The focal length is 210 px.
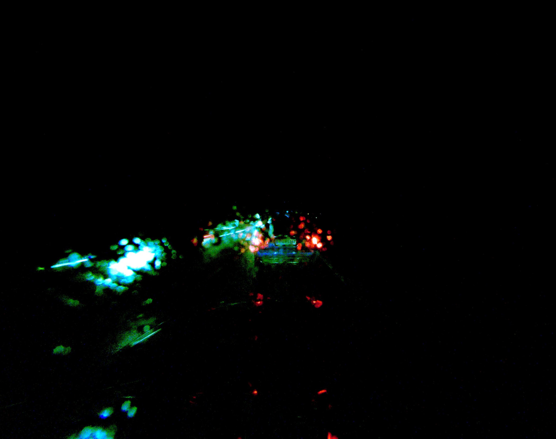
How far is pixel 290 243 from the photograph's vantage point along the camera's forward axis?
214 inches

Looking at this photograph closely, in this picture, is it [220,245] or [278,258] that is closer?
[278,258]

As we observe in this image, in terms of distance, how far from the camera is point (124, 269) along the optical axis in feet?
16.3

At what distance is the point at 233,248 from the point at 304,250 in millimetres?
6084

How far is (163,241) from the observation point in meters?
5.52

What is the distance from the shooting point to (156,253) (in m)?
5.29

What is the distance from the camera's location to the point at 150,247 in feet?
17.1

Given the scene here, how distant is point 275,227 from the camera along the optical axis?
5418mm

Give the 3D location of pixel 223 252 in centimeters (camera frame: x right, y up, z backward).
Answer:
(-269, -155, -957)

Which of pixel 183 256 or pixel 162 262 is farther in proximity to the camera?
pixel 183 256

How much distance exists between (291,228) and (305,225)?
1.30ft

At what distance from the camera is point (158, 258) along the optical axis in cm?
530

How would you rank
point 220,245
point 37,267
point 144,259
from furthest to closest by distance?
point 220,245 → point 37,267 → point 144,259

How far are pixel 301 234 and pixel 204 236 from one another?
4.17 metres

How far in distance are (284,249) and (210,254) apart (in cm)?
415

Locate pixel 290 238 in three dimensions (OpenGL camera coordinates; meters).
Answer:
(0.21, -0.51, -5.40)

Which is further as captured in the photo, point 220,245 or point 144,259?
point 220,245

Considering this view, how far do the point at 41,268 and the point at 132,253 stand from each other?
9.15 feet

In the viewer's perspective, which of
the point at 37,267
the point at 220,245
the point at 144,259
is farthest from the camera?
the point at 220,245

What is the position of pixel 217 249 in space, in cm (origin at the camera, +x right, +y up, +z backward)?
(-309, -146, -994)

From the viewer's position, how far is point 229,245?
12152mm

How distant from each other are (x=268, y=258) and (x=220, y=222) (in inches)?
1805

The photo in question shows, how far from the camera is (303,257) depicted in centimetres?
539
